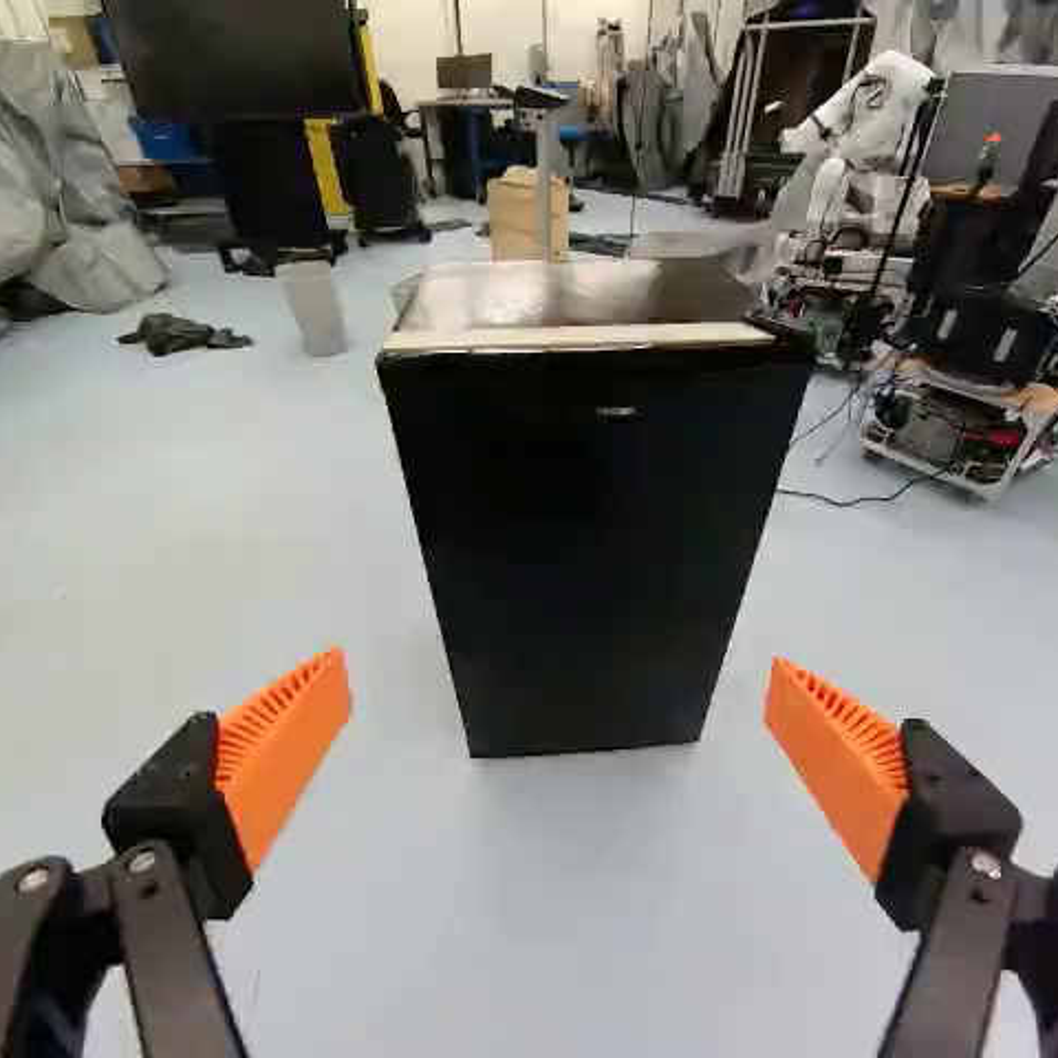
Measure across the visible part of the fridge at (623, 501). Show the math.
Real span ≈ 45.7 cm
Edge pixels: (412, 513), (775, 493)
Span in the image = √((775 - 412)² + (513 - 493)²) = 364 px
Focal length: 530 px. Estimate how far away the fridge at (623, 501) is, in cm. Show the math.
Distance = focal length × real span / span in the image = 530 × 45.7 / 364 = 66.5 cm
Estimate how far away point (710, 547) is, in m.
0.718
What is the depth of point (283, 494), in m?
1.753
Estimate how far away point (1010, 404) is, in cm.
142.5
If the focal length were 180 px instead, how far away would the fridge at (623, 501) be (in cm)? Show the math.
Distance = focal length × real span / span in the image = 180 × 45.7 / 364 = 22.6 cm
